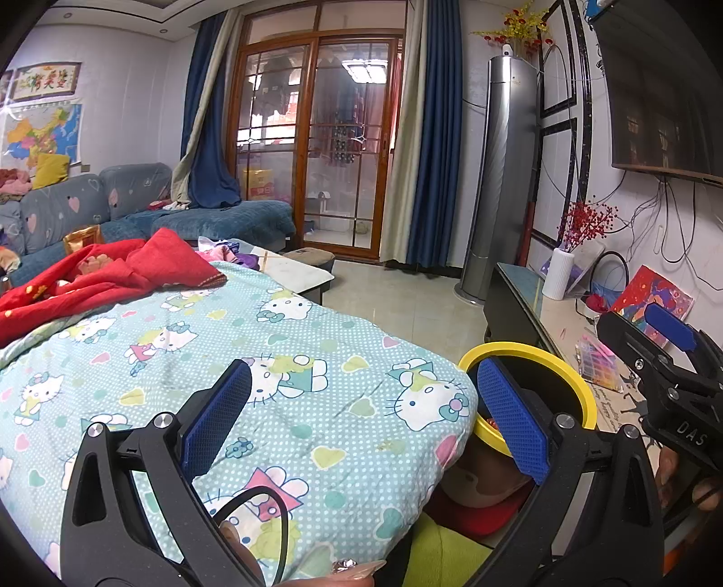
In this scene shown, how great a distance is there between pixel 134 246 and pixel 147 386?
43.0cm

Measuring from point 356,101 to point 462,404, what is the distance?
2563 mm

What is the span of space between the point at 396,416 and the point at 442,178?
1946 mm

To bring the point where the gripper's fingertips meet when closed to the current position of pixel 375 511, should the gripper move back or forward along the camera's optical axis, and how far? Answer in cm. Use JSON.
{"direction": "forward", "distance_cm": 3.2}

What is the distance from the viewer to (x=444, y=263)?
2156 millimetres

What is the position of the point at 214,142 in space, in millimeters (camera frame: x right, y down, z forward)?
(-1394, -1388, 2120)

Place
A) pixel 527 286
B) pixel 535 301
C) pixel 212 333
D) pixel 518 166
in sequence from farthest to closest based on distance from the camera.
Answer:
pixel 518 166
pixel 527 286
pixel 535 301
pixel 212 333

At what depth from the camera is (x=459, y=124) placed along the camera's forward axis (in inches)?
66.93

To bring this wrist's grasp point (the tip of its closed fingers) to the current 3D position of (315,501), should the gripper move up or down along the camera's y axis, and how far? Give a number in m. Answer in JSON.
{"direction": "down", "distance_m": 0.130}

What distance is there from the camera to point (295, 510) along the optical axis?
0.16 metres

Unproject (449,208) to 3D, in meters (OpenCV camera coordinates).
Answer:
(0.665, -0.600, 1.975)

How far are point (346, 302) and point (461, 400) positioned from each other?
145.1 cm

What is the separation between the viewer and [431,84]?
1.59 metres

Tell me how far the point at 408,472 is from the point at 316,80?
2827mm

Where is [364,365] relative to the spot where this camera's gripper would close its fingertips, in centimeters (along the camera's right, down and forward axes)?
(0.4, 6.2, 20.6)

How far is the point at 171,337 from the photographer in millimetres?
337

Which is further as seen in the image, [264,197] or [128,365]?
[264,197]

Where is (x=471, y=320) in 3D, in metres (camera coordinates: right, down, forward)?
(0.686, 0.205, 1.628)

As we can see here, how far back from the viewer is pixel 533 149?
145.5 cm

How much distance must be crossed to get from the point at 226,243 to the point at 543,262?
1.72 meters

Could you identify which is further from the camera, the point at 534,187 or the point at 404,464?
the point at 534,187

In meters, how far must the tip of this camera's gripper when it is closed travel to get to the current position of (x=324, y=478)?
0.14

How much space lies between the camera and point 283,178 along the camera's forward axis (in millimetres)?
2453

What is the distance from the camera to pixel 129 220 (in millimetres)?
1669

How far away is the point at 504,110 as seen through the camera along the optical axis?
53.45 inches

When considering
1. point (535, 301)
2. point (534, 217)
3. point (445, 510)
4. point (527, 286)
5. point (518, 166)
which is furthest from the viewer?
point (534, 217)

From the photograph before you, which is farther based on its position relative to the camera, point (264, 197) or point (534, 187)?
point (264, 197)
